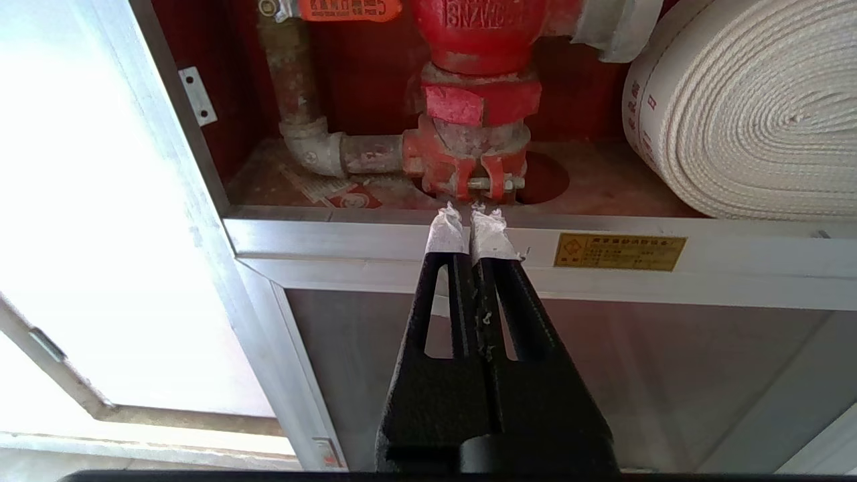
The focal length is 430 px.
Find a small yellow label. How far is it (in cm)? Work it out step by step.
Location: (605, 252)
Endpoints: (558, 249), (679, 254)
Apparent size = √((679 - 558)² + (254 - 249)²) = 121 px
True size ≈ 9.3 cm
Distance from the camera = focal length · true size / apparent size = 430 · 9.3 / 121 = 33.0 cm
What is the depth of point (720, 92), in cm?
29.1
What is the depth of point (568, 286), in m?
0.359
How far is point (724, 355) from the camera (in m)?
0.402
